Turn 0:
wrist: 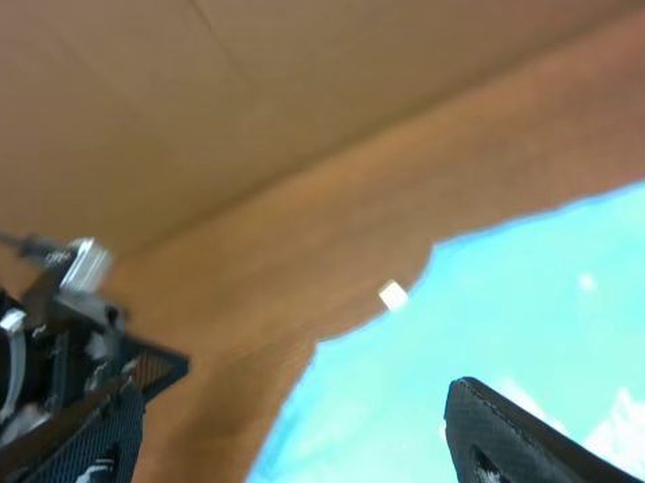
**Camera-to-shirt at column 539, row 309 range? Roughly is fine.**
19 in

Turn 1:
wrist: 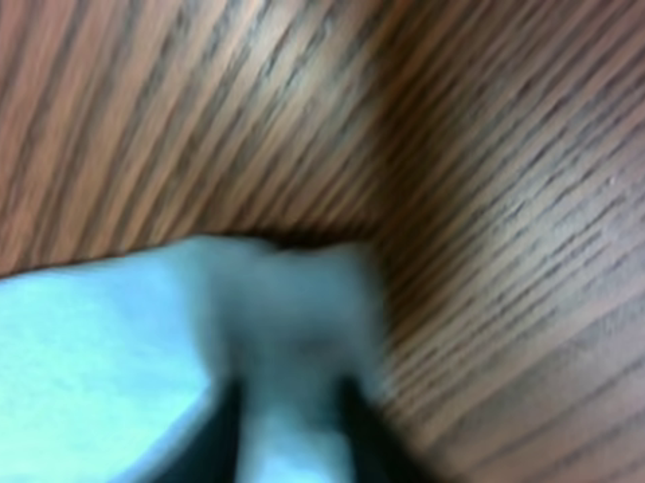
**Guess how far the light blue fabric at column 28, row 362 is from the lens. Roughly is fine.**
4 in

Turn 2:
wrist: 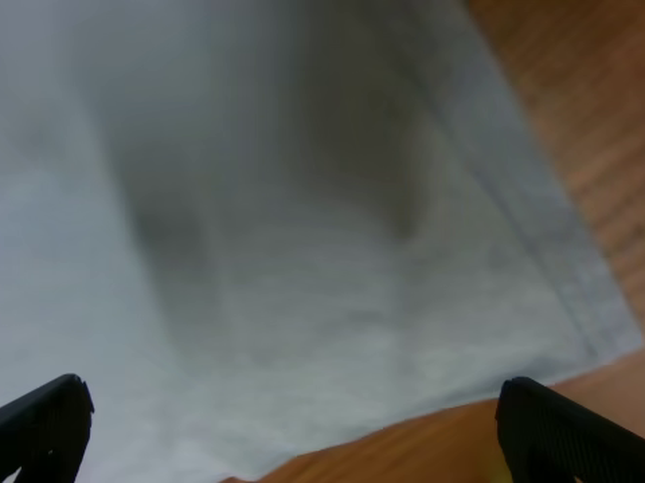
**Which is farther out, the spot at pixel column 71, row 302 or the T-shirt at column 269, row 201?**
The spot at pixel column 71, row 302

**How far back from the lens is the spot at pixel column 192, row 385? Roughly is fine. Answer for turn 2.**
7 in

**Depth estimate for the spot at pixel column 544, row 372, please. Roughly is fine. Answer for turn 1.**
4 in

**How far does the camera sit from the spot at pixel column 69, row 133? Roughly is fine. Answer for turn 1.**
3 in

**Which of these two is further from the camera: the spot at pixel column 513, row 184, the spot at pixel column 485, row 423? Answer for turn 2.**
The spot at pixel column 485, row 423

